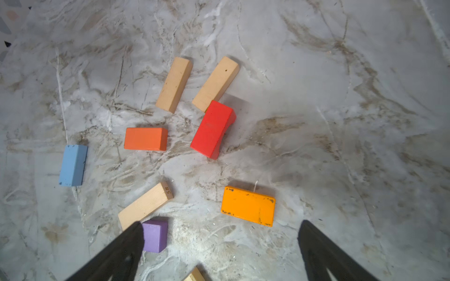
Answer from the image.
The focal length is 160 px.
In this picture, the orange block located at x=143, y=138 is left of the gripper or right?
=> left
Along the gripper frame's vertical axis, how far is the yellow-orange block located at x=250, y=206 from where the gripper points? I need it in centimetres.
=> down by 5.3 cm
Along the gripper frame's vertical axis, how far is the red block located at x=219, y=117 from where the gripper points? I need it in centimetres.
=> up by 2.5 cm
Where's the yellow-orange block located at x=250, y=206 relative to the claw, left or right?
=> right
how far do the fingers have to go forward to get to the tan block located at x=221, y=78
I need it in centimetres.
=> approx. 16.0 cm
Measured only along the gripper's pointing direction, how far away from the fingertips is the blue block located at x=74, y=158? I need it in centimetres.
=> approx. 14.8 cm
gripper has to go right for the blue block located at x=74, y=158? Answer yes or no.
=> no
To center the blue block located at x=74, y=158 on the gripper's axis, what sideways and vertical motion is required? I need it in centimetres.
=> left by 22.8 cm; down by 4.9 cm
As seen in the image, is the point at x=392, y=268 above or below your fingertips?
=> below
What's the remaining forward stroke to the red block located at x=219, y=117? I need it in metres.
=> approx. 0.114 m
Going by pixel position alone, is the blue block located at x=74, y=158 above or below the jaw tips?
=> above
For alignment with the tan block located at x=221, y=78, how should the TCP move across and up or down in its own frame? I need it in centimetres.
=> right by 0.2 cm; up by 6.0 cm
